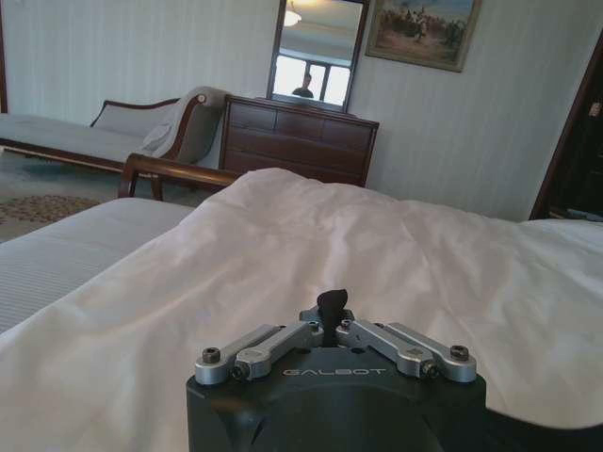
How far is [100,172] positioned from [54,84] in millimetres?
899

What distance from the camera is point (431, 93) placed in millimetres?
3101

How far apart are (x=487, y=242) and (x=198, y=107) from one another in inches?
88.09

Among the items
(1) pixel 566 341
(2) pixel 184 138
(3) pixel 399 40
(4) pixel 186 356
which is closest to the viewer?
(4) pixel 186 356

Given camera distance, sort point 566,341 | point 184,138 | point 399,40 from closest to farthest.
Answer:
point 566,341 < point 184,138 < point 399,40

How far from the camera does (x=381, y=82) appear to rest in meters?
3.104

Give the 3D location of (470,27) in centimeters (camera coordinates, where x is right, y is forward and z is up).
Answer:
(133.1, 293.4, 161.8)

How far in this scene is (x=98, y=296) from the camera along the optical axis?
38.2cm

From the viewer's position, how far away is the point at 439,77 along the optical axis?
120.47 inches

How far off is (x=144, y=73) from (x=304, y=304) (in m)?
3.390

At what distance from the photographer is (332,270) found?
0.599 metres

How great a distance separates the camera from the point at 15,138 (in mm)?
2664

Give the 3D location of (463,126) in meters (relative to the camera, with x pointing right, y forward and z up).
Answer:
(1.363, 3.159, 0.889)

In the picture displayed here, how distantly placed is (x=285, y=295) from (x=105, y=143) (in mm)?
2732

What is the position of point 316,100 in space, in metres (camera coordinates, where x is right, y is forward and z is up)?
(0.107, 3.171, 1.115)

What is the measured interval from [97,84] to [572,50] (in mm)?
3978

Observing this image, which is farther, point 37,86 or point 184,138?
point 37,86

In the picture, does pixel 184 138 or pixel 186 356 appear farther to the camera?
pixel 184 138

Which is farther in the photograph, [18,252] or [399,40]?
[399,40]

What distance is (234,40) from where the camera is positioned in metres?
3.083

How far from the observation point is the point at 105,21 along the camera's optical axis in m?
3.101

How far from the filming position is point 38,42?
3.182 meters

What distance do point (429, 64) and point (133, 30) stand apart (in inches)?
98.21
